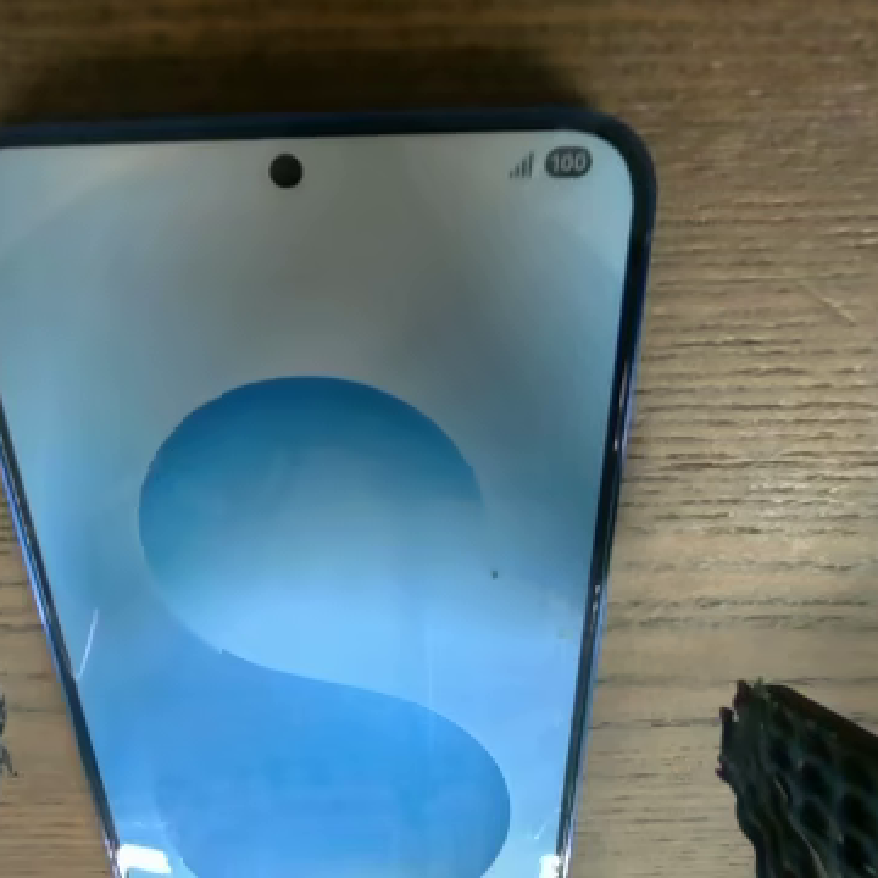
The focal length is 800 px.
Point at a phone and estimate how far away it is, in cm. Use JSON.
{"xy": [306, 306], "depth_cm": 8.7}
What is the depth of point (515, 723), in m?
0.115
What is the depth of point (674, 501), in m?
0.110
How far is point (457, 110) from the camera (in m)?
0.084
